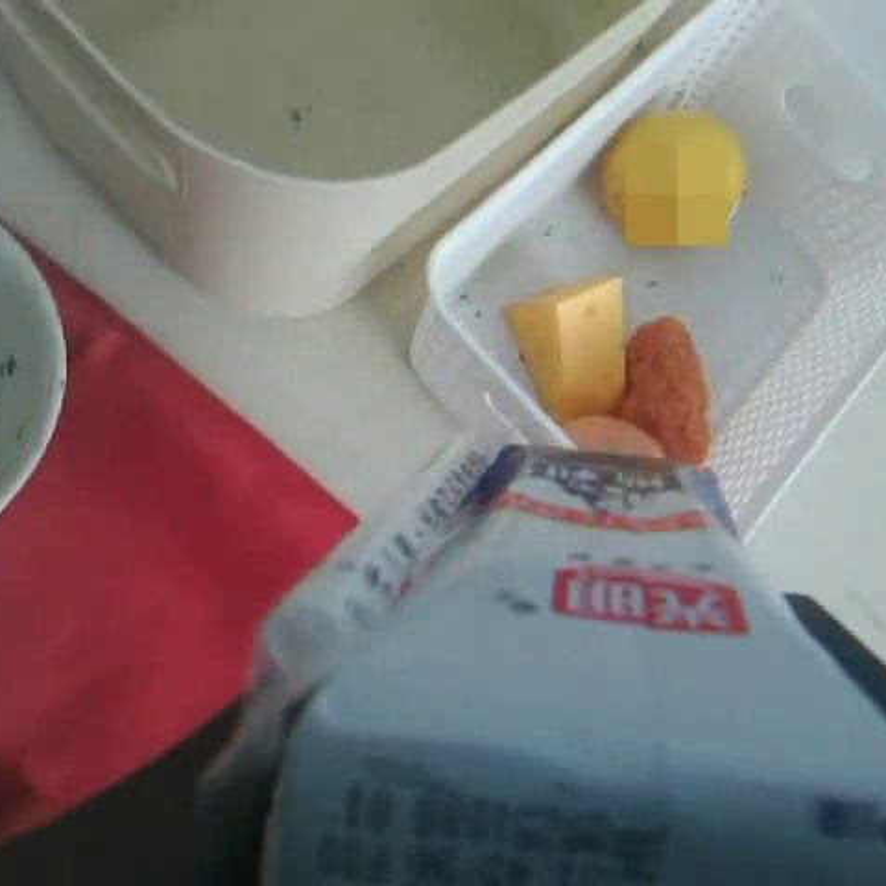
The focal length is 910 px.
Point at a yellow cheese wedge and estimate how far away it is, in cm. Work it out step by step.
Pixel: (571, 331)
Edge pixels: (562, 287), (590, 414)
Size in pixels = sqrt((590 - 562)**2 + (414 - 287)**2) = 130 px
Physical size ~ 5.6 cm
Distance = focal length * physical size / size in pixels = 910 * 5.6 / 130 = 39.2 cm
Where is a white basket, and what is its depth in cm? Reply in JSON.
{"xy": [850, 229], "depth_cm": 43.8}
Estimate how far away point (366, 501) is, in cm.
36.3
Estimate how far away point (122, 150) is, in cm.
27.1
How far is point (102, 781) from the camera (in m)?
0.31
